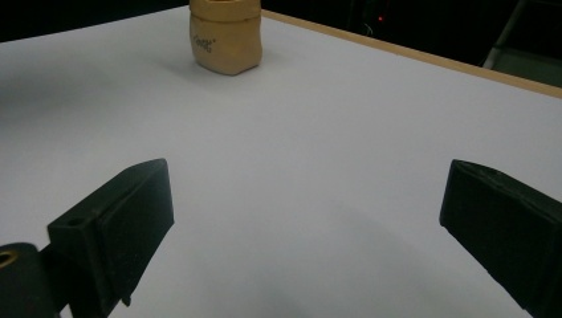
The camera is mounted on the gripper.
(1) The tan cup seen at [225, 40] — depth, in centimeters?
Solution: 29.7
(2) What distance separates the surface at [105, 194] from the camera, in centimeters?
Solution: 6.9
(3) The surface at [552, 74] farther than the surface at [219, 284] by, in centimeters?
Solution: 107.2
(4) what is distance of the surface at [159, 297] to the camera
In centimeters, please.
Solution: 14.0
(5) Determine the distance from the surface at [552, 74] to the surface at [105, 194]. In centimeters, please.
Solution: 169.8
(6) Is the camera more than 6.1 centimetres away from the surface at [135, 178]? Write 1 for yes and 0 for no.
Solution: 1
